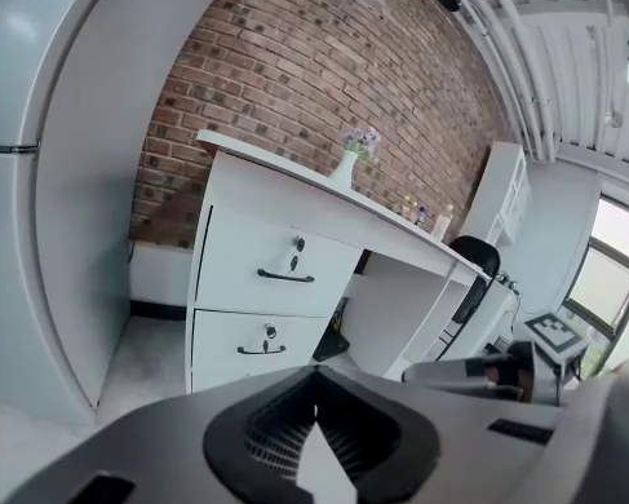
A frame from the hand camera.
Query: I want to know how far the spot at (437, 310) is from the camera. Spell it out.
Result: ninety-three centimetres
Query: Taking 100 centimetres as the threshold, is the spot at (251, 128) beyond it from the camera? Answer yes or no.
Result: no
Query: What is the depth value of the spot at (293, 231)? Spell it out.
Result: thirty-four centimetres
